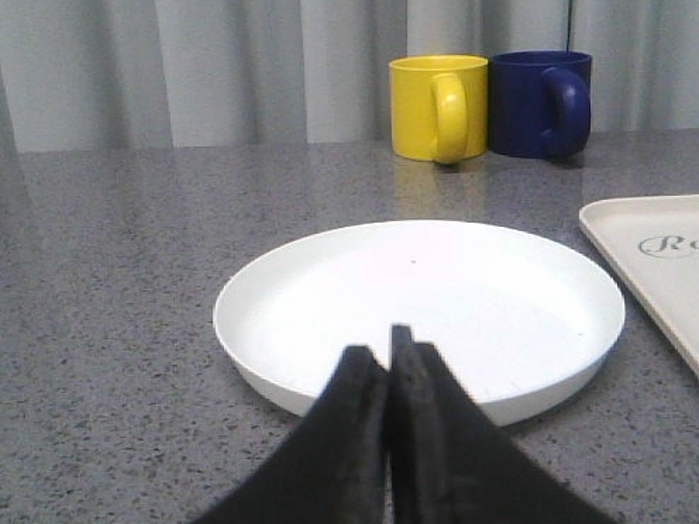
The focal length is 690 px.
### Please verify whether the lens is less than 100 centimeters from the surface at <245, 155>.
Yes.

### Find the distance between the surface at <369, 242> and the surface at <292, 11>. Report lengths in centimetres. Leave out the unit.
34.4

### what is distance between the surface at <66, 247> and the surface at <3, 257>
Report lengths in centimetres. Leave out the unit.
3.7

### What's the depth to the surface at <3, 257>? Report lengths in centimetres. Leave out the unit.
45.1

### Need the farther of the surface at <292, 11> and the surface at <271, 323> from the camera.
surface at <292, 11>

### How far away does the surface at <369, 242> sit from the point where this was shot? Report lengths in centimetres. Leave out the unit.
40.3

